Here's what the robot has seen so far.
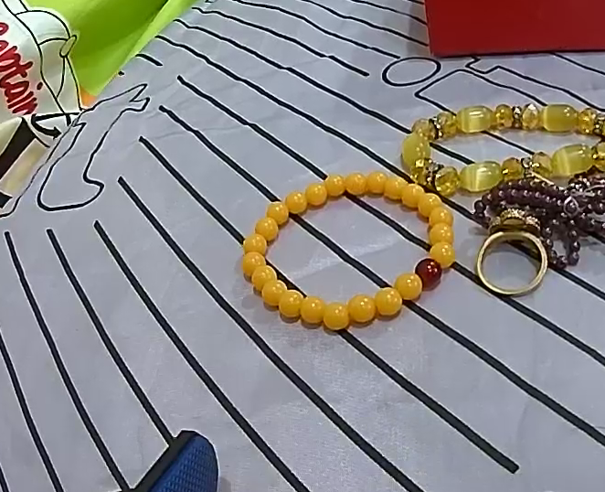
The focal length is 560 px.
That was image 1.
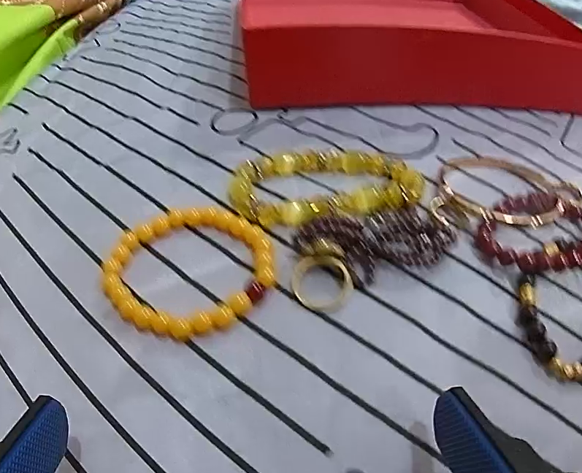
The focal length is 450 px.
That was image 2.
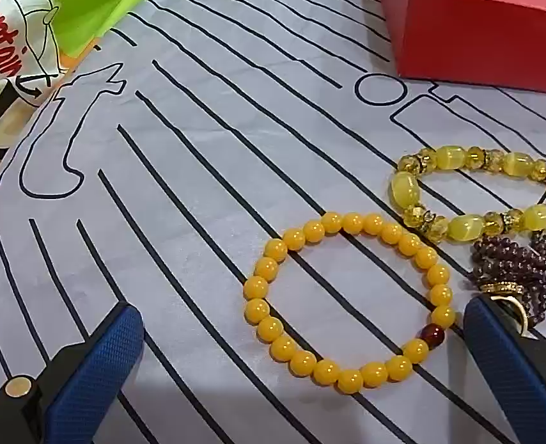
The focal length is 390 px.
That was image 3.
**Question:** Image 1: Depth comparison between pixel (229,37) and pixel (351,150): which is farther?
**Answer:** pixel (229,37)

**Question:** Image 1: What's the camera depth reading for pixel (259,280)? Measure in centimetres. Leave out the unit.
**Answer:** 16.8

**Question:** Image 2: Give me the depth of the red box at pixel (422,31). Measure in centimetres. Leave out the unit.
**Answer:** 21.1

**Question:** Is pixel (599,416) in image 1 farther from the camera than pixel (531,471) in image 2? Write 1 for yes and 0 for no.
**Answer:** 1

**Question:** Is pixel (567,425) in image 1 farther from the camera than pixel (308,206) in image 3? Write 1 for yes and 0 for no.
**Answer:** 0

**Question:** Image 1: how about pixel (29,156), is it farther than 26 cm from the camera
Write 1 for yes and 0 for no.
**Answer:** 1

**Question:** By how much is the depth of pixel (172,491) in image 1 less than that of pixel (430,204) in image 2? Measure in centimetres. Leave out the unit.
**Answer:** 9.1

